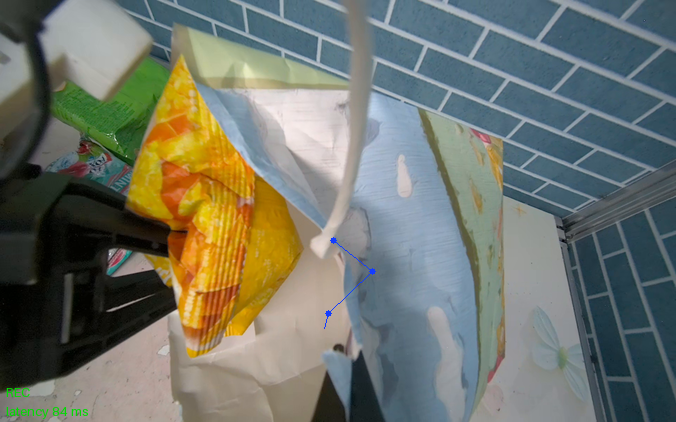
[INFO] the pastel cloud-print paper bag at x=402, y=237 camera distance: 0.117 meters
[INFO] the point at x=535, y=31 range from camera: 0.297 meters
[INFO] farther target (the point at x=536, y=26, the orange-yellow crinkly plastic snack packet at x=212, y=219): the point at x=536, y=26
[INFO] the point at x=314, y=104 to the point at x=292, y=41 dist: 0.353 meters
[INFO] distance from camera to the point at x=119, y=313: 0.103 meters
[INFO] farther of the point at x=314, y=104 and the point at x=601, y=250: the point at x=601, y=250
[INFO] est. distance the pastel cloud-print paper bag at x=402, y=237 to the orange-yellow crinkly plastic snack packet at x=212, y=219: 0.085 meters
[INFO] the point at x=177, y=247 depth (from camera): 0.104 meters
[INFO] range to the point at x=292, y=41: 0.380 meters
